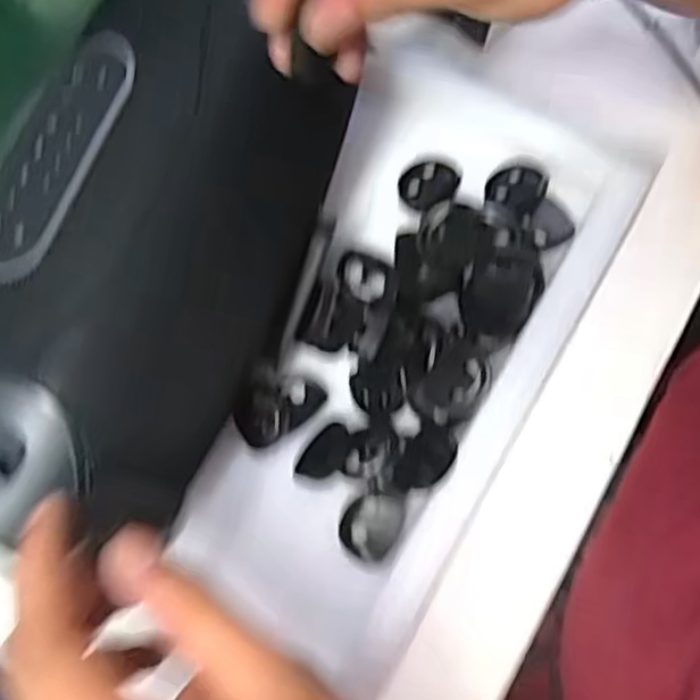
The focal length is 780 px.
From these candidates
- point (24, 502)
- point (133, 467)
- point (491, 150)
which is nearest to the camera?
point (24, 502)

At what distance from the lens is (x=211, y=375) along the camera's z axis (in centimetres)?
38.2

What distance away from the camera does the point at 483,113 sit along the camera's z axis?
0.423 m

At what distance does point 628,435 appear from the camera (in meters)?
0.423

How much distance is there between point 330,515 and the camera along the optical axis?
1.268 feet

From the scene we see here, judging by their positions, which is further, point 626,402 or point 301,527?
point 626,402

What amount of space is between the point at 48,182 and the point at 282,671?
0.642ft

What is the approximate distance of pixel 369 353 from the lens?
0.391m

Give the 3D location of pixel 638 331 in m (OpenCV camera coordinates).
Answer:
(0.160, -0.011, 0.441)

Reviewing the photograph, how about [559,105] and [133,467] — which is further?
[559,105]

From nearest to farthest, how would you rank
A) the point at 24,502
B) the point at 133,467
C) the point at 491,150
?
the point at 24,502 → the point at 133,467 → the point at 491,150

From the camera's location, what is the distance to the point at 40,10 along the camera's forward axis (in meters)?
0.530

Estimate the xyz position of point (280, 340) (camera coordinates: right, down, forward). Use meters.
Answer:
(-0.035, -0.005, 0.396)

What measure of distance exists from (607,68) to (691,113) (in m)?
0.056

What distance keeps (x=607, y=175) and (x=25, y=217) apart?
28.6 cm

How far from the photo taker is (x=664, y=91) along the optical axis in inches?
17.94

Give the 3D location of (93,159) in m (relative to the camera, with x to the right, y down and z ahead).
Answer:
(-0.099, -0.074, 0.298)

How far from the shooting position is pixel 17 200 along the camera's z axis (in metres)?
0.298

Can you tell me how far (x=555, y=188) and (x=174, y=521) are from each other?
0.261 meters

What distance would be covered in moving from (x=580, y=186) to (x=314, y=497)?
21.2cm

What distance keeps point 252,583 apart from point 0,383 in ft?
0.530

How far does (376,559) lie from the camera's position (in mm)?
380
